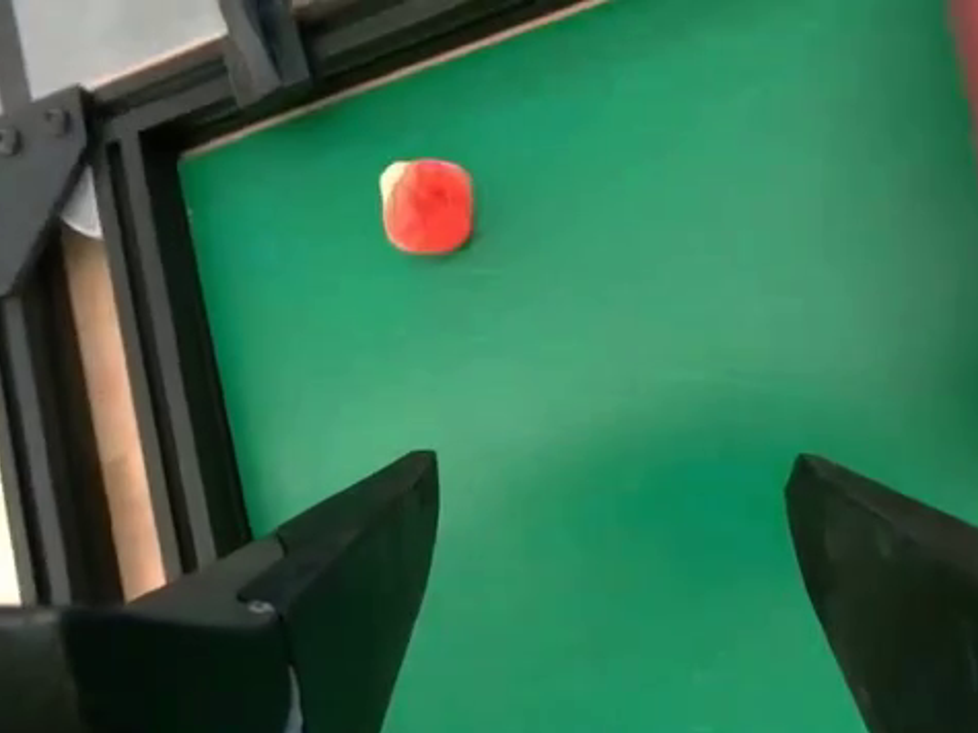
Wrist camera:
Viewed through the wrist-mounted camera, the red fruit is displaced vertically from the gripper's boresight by 4.1 centimetres up.
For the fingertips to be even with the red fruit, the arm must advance 10.7 centimetres.
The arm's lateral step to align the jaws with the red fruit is 4.5 centimetres left.
